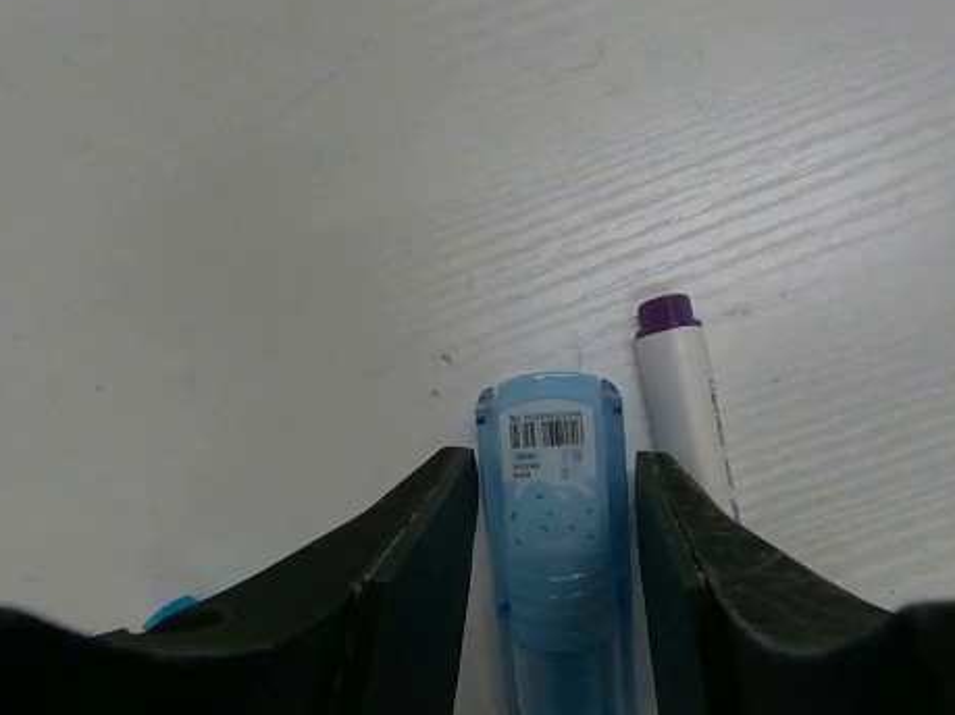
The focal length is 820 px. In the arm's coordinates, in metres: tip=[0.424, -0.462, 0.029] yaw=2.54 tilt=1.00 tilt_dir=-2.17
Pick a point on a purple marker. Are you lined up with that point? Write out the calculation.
Purple marker: pixel (677, 381)
Spot straight below the gripper: (552, 466)
Error right in the image ≈ 0.023 m
Error up in the image ≈ 0.016 m
Image right, in the arm's axes = (cos(yaw), sin(yaw)) = (cos(2.54), sin(2.54)) = (-0.824, 0.566)
Image up, in the arm's axes = (-sin(yaw), cos(yaw)) = (-0.566, -0.824)
Move = error right × image right + error up × image up = 0.023 × (-0.824, 0.566) + 0.016 × (-0.566, -0.824) = (-0.028, 0.000) m
Goal = tip + move = (0.424, -0.462) + (-0.028, 0.000) = (0.396, -0.462) m
Length of the move = √((-0.028)² + 0.000²) = 0.028 m
Lined up (within 0.02 m)? 0.028 ≥ 0.02, so no
